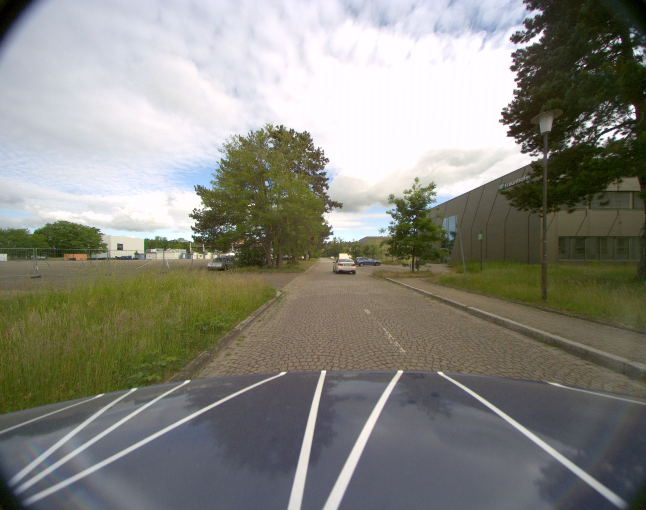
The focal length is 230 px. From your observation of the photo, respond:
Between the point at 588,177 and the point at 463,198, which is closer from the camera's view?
the point at 588,177

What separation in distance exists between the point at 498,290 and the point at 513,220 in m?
19.9

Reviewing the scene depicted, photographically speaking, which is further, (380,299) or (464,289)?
(464,289)

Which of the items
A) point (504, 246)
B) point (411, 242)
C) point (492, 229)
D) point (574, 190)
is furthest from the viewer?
point (492, 229)

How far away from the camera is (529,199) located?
1075 centimetres

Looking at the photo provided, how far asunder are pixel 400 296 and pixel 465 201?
28056mm

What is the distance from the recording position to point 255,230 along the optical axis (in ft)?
71.8

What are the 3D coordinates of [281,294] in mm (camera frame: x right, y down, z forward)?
(-1997, 1725, 10468)

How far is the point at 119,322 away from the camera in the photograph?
11.4 ft

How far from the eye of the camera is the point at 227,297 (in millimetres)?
5579

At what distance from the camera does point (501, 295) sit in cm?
817

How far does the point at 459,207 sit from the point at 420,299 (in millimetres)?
28794

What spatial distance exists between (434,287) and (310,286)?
6.43 m

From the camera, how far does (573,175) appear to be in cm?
1044

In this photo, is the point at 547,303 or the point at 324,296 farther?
the point at 324,296

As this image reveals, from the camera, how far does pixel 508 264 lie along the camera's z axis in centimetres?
2016

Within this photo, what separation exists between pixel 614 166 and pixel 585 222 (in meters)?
19.2

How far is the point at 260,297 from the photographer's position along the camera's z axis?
26.2 ft

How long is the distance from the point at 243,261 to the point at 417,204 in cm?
1684

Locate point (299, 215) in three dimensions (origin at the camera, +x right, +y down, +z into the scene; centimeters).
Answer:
(-207, -348, 1864)

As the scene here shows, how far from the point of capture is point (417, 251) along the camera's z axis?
16.9 m

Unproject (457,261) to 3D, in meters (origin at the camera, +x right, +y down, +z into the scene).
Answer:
(16.52, 0.47, 28.06)

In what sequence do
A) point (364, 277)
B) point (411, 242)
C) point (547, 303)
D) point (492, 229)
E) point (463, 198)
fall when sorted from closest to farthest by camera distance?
point (547, 303) < point (411, 242) < point (364, 277) < point (492, 229) < point (463, 198)
